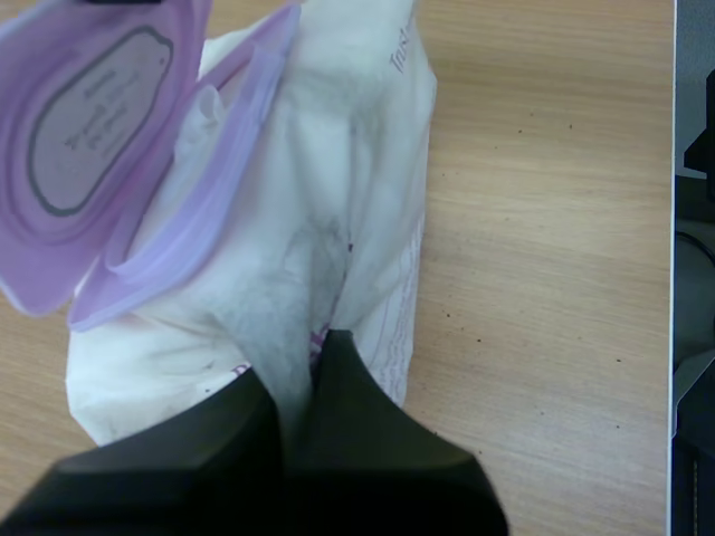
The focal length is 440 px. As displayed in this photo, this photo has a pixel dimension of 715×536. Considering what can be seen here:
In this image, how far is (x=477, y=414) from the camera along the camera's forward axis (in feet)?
0.541

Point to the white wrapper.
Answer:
[348,168]

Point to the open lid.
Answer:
(95,134)

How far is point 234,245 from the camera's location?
0.293 ft

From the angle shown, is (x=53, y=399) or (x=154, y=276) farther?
(x=53, y=399)

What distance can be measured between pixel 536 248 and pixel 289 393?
14.4 cm

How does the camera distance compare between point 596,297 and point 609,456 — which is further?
point 596,297

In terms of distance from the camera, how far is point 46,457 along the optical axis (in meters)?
0.171

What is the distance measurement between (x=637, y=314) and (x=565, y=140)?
9.3cm

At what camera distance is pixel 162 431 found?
0.066 metres

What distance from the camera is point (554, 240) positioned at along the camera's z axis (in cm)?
19.4

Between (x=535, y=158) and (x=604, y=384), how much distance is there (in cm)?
11.1

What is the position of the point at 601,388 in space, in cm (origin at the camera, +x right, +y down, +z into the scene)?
(9.1, 4.7, 16.6)

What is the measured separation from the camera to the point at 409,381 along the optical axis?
172 millimetres

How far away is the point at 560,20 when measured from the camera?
0.256 metres

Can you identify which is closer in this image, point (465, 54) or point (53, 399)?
point (53, 399)

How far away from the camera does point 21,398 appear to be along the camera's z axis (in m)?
0.183

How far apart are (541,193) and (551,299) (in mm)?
54

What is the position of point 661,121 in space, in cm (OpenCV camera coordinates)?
(15.0, -7.4, 21.7)
